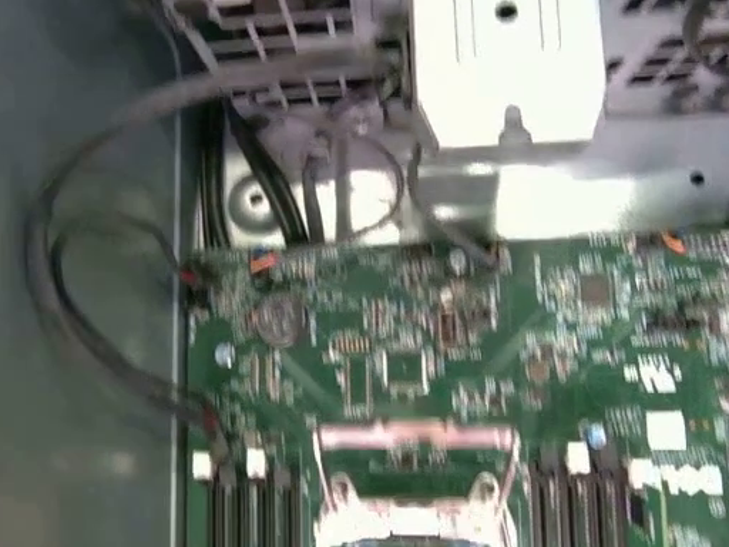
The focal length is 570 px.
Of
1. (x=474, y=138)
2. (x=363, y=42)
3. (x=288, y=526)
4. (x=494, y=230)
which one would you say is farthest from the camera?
(x=494, y=230)

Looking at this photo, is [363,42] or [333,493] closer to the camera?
[363,42]

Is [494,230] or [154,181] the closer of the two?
[154,181]

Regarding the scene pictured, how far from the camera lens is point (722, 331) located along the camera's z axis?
21.7 cm

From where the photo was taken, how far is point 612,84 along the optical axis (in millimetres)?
235

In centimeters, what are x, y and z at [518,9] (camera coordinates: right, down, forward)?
(4.0, -6.9, 15.3)

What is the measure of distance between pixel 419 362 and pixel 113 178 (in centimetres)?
12.8

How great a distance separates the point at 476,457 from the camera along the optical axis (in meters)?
0.215

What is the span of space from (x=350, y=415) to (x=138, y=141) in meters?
0.128

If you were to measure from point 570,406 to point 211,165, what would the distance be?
180 mm

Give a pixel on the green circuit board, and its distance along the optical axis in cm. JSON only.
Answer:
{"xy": [446, 348], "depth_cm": 22.2}

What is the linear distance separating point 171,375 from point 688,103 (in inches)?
9.44

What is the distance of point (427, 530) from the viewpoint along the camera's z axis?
207mm

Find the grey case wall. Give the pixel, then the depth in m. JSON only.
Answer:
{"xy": [7, 163], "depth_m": 0.125}

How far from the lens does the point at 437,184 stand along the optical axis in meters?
0.246

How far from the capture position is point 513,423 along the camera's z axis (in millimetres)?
216

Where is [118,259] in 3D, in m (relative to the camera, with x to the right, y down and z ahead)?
(-0.079, -0.004, 0.179)

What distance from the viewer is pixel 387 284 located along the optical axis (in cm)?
22.7

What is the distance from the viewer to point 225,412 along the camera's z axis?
0.223 meters
